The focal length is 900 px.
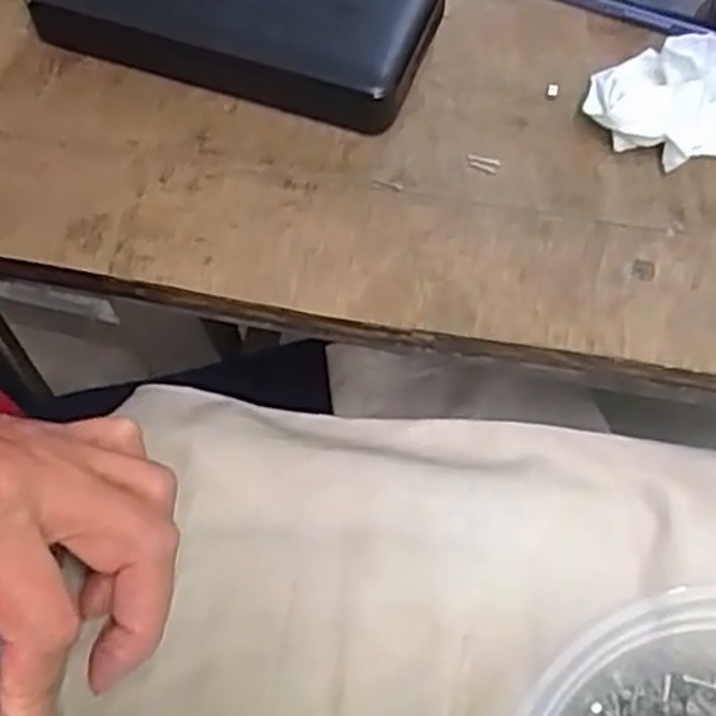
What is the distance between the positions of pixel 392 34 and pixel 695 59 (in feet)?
0.341

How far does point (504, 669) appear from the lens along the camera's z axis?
0.921 ft

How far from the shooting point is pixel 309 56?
32.3 cm

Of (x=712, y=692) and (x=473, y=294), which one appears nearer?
(x=712, y=692)

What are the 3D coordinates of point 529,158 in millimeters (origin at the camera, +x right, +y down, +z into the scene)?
(62, -73, 327)

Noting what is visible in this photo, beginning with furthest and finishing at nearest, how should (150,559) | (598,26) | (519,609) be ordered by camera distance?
(598,26) → (519,609) → (150,559)

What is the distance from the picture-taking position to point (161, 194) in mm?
318

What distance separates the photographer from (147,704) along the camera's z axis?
0.889 ft

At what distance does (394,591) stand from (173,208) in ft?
0.492

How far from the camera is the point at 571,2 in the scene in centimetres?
36.4

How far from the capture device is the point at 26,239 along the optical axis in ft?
1.021

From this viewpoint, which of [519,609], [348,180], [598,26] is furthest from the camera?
[598,26]

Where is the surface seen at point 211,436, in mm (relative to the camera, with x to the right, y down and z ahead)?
(-52, 27, 318)

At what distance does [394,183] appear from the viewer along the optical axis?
323 millimetres

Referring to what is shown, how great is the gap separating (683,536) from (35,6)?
0.304m

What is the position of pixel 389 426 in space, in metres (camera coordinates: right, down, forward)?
(0.011, 0.024, 0.334)

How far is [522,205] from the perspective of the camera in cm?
31.8

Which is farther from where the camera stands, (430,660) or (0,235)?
(0,235)

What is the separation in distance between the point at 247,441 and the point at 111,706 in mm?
93

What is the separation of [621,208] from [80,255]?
191 millimetres

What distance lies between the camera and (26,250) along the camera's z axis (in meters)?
0.310

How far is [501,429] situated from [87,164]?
181 mm
